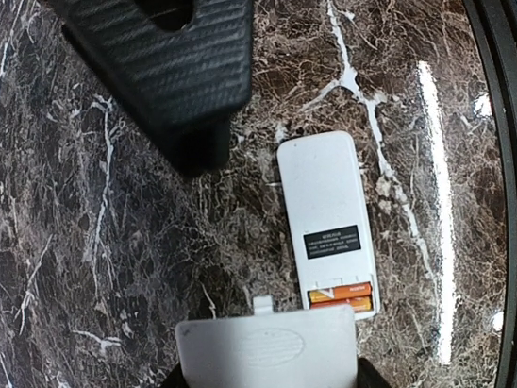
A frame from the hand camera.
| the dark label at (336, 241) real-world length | 0.04 m |
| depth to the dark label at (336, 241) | 0.21 m |
